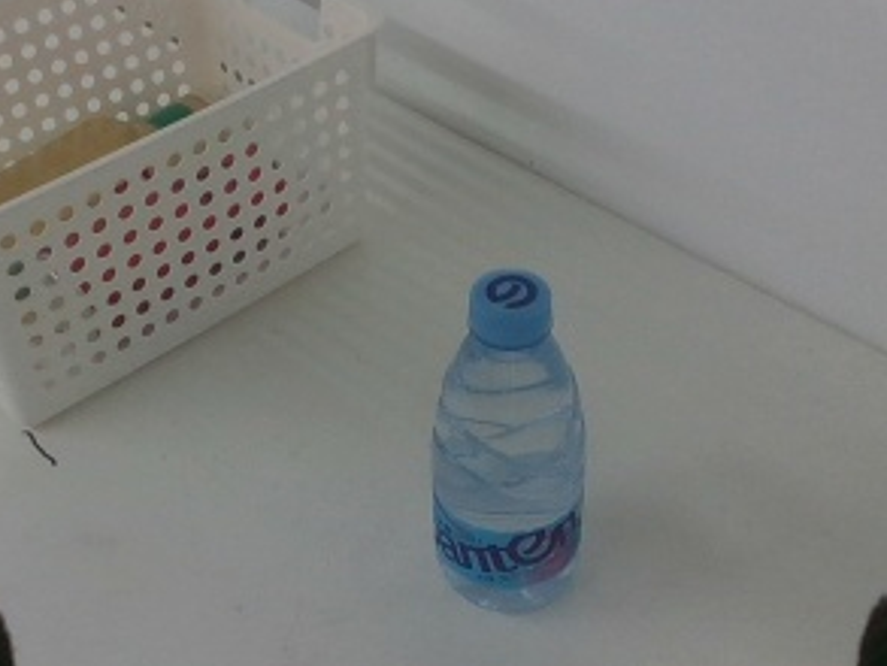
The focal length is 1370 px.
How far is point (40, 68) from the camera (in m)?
0.769
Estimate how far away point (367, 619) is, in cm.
61.0
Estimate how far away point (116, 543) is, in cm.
64.7
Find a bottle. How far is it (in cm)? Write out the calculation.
Location: (513, 440)
Endpoints: (434, 440), (582, 440)
Span in pixels = 582 - 434 = 148 px
Actual span: about 5.9 cm
Depth = focal length * actual span / span in pixels = 1370 * 5.9 / 148 = 54.6 cm
